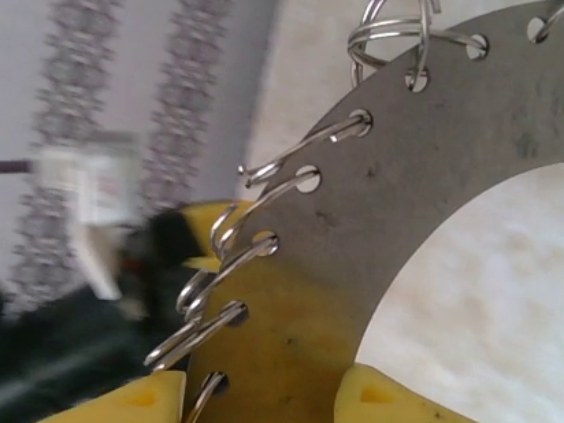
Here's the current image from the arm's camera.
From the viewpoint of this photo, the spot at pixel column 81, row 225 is 24 cm away.
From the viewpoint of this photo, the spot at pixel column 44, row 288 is 63 cm away.
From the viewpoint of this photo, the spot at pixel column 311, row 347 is 9 cm away.
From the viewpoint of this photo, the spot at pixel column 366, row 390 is 8 cm away.
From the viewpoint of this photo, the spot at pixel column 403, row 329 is 43 cm away.
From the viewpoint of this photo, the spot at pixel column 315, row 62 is 55 cm away.
